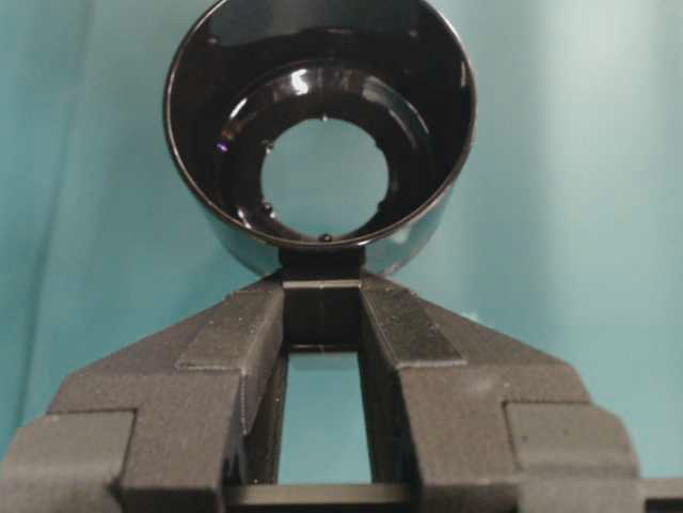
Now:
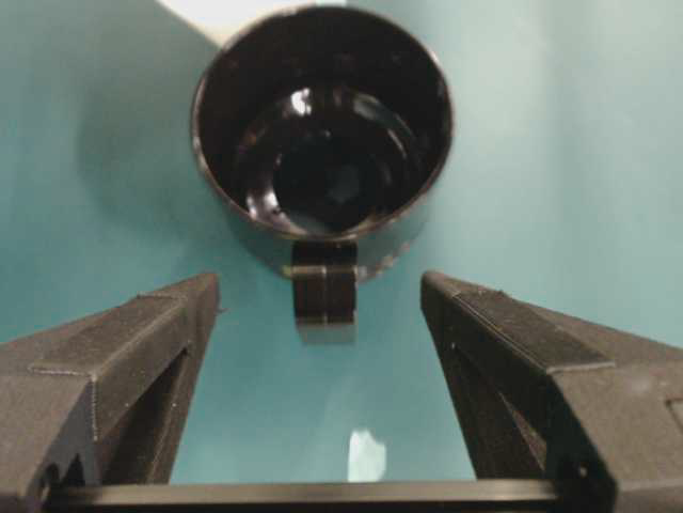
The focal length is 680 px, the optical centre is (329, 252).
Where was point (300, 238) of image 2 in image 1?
moved
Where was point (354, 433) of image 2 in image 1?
hidden
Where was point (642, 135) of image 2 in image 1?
out of view
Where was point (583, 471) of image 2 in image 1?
on the gripper
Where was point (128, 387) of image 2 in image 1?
on the gripper
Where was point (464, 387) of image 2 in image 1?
on the gripper
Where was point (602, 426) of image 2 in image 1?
on the gripper
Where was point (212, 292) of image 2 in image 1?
moved
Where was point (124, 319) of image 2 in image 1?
on the gripper
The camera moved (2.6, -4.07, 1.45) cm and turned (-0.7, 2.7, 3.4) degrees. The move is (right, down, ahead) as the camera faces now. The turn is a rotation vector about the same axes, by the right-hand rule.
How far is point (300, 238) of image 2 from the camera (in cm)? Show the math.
In image 1: it moved, so can't triangulate
Depth ≈ 17.5 cm
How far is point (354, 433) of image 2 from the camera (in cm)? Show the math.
In image 1: hidden, so can't triangulate
Depth ≈ 22.4 cm
